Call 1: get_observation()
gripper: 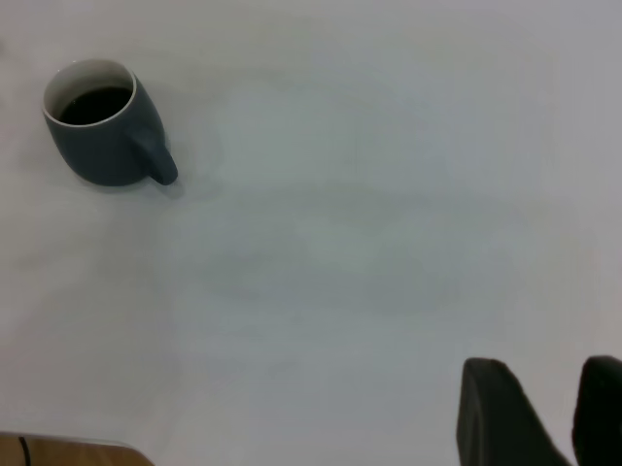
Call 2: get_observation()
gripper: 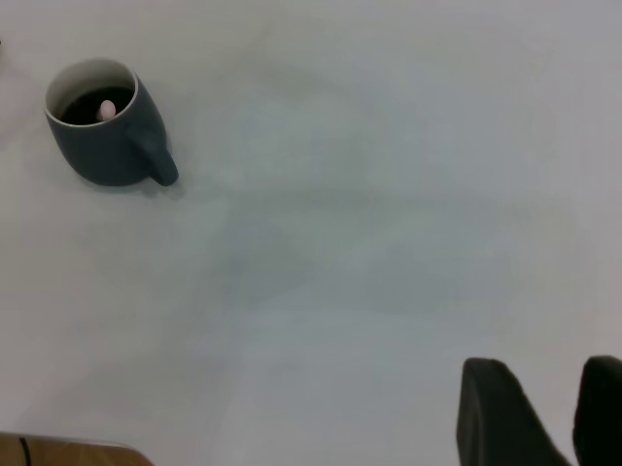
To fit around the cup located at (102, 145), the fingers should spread 9 centimetres.
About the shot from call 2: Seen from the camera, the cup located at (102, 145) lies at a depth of 53 centimetres.
